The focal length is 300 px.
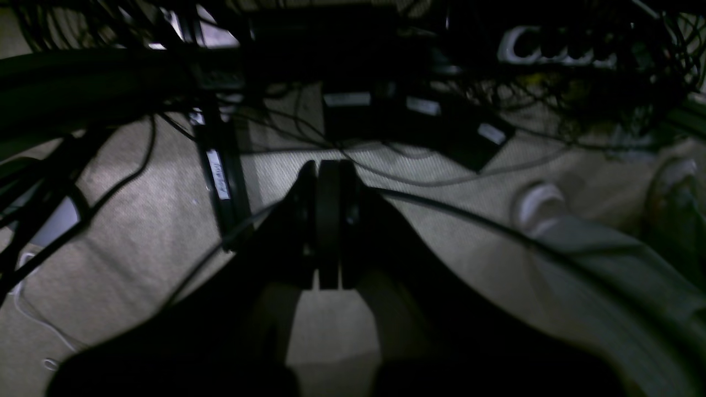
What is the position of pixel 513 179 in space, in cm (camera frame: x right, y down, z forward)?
(32.0, -3.9, 60.5)

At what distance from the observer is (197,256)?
0.65 m

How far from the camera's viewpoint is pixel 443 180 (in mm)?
606

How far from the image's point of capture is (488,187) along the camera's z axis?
611 mm

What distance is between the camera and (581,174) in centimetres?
60.6

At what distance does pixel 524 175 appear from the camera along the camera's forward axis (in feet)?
1.98

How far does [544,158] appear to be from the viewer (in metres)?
0.59

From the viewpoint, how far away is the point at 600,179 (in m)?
0.61

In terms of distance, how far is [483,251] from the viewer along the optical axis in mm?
675

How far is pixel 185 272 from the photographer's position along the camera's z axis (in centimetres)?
66.2

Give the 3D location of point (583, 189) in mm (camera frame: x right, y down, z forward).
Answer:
(475, -19, 622)

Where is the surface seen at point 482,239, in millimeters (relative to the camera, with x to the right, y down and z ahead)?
(281, 89, 661)
